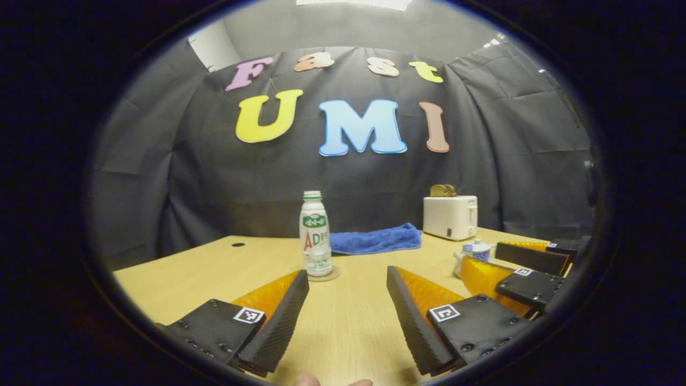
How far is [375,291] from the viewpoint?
26.4 cm

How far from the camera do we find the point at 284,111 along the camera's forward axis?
0.653m

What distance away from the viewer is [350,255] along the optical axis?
47.2cm

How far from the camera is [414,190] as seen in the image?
0.684 metres

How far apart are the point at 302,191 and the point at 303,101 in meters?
0.480

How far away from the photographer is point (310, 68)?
0.665m

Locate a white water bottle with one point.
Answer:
(315,235)

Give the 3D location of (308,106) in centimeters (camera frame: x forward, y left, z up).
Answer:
(66.1, 15.2, 45.5)

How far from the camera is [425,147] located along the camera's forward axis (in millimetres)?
692

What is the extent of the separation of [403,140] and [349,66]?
579 mm

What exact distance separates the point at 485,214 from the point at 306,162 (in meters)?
1.018

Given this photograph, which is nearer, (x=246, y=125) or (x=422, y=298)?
(x=422, y=298)

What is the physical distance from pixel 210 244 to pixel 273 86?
90.1 centimetres

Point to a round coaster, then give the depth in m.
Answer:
[328,277], 0.326 m

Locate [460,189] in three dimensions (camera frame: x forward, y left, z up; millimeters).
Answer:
(704, -590, 32)

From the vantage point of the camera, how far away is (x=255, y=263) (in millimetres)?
394

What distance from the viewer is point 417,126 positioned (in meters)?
0.691

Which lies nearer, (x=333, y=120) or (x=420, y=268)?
(x=420, y=268)
